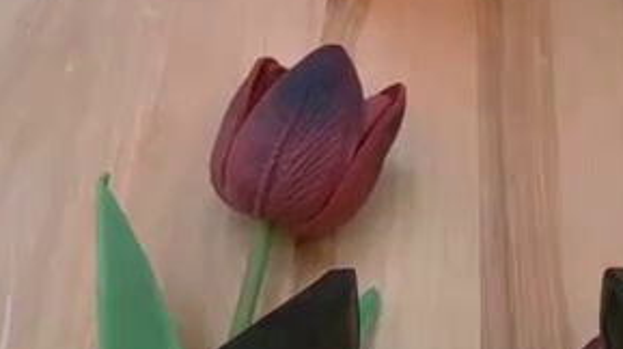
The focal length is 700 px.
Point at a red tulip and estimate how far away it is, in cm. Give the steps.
Location: (307, 138)
Edge pixels: (265, 218), (347, 54)
Size in pixels = sqrt((347 - 265)^2 + (218 - 54)^2) = 183 px
Actual size ≈ 4.5 cm
Depth = focal length * actual size / size in pixels = 700 * 4.5 / 183 = 17.2 cm
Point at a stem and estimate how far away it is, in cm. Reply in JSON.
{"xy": [259, 255], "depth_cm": 18.1}
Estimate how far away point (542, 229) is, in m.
0.188
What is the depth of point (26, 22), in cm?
22.3
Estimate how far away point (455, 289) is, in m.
0.179
